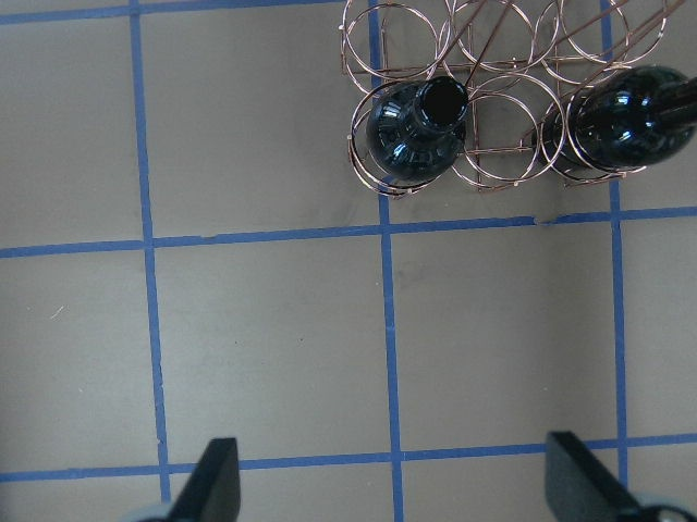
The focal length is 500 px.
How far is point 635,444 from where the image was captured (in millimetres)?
530

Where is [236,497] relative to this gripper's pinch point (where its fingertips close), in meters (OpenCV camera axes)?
(-0.045, 0.009, -0.016)

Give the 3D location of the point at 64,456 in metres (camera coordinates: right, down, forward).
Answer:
(-0.308, 0.211, 0.531)

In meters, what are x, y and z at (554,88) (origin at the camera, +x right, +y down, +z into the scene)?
(0.204, -0.173, 0.513)

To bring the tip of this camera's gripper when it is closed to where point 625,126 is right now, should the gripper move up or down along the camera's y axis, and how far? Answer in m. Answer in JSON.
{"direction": "up", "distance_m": 0.152}

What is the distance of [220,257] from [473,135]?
0.289 metres

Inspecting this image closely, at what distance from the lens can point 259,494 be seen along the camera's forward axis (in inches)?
20.98

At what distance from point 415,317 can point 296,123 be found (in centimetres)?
23.5

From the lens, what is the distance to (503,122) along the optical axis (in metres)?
0.515

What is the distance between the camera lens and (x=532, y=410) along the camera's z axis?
52.9 centimetres

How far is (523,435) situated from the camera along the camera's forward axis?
53.0 centimetres

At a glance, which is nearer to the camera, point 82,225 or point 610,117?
point 610,117

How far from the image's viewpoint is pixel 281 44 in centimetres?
51.3

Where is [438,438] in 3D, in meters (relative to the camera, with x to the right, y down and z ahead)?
(0.088, 0.191, 0.530)

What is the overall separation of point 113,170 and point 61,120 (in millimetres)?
74

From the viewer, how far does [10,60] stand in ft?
1.682

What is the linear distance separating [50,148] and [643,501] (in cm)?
72.4

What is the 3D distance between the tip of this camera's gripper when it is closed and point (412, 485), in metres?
0.418

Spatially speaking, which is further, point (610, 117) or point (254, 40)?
point (254, 40)

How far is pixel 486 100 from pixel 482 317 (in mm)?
223

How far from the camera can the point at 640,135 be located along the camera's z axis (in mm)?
346

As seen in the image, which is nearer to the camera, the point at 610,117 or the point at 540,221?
the point at 610,117

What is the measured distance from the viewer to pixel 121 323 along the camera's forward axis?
1.722ft

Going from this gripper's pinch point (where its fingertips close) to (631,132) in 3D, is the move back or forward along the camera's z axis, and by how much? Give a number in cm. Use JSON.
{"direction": "forward", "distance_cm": 19.0}

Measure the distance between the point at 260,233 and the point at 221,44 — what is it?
19.7 cm
